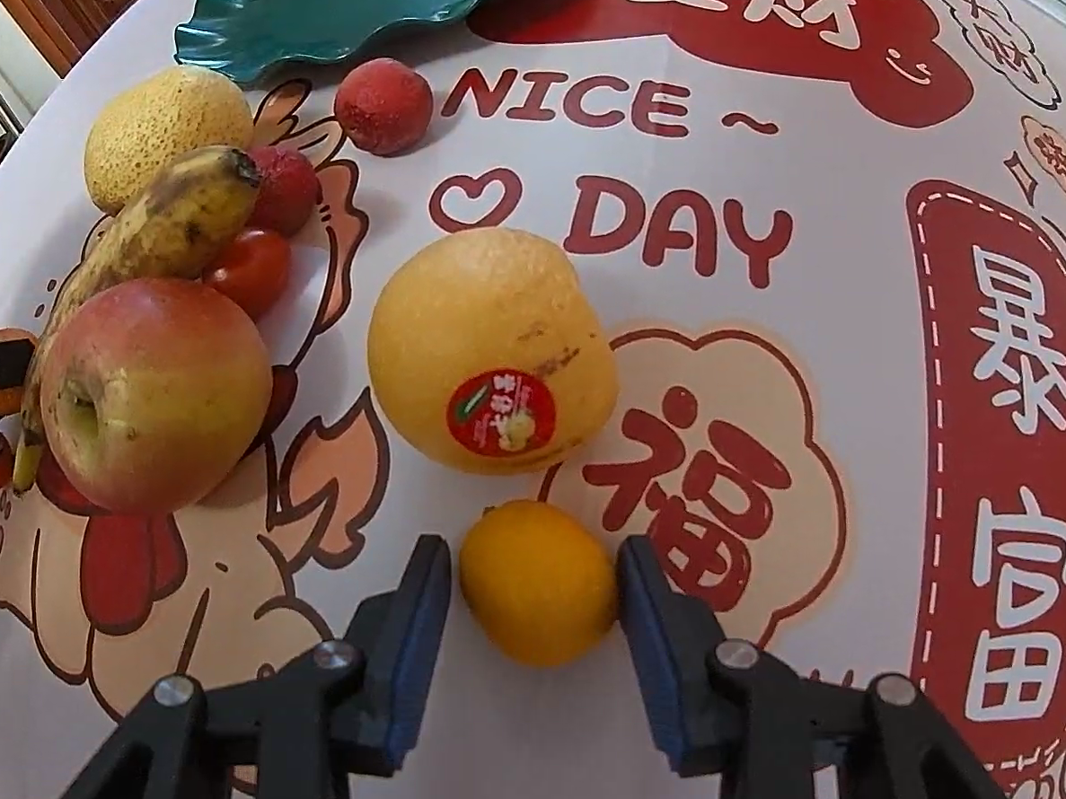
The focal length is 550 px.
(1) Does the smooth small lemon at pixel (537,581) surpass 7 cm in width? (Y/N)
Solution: N
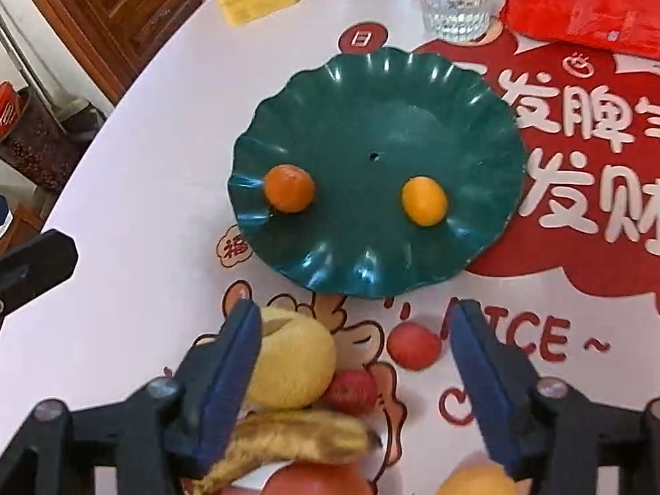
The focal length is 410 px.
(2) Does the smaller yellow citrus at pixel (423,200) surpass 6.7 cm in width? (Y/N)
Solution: N
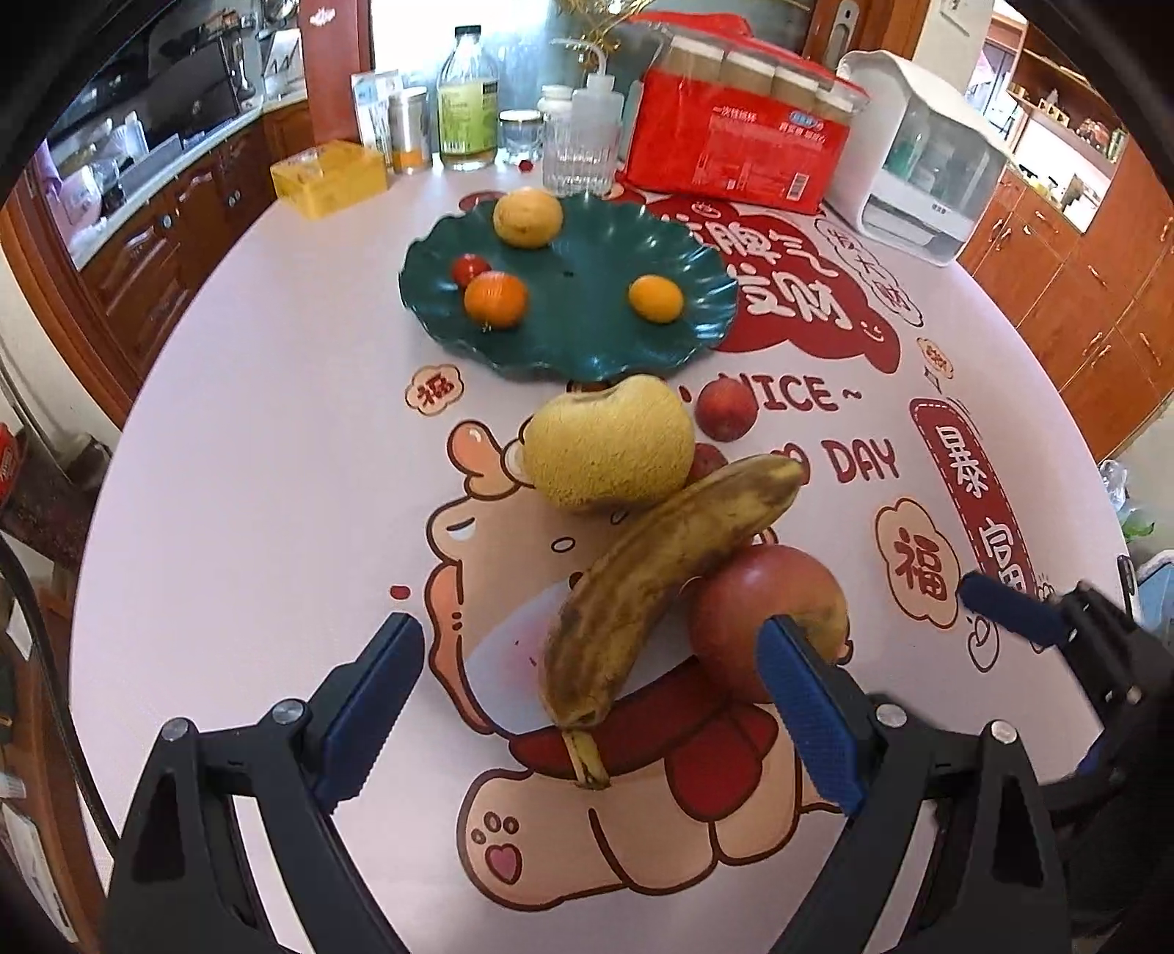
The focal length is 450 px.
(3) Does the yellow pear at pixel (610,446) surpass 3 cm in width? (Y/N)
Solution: Y
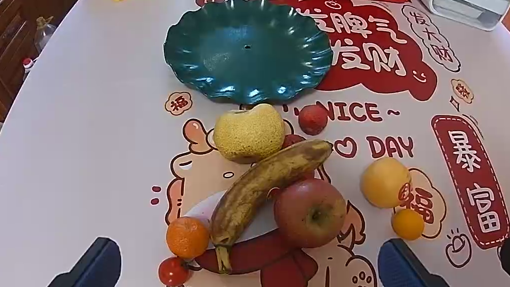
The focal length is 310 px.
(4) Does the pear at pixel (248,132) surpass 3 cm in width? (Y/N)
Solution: Y
